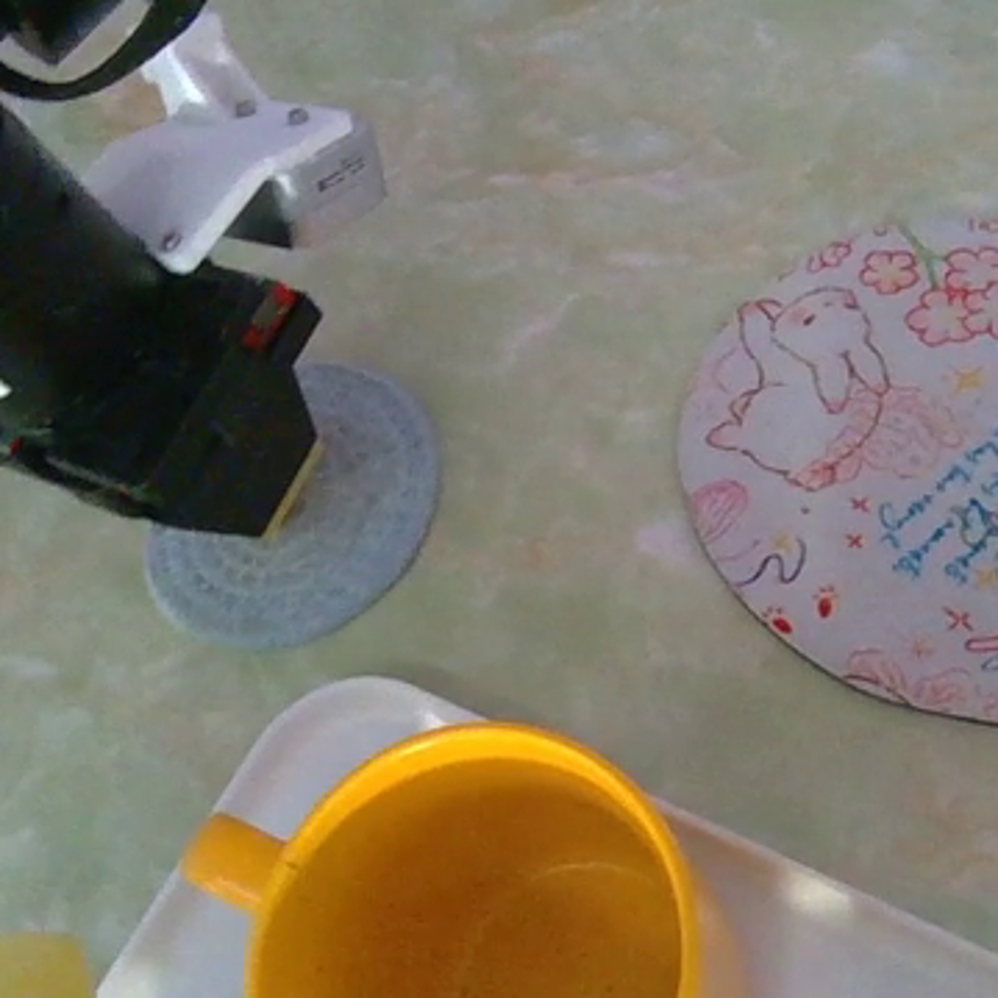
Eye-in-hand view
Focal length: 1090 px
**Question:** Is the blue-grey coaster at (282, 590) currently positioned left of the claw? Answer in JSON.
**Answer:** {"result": true}

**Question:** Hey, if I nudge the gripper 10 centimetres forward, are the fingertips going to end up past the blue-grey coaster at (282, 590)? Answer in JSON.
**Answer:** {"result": false}

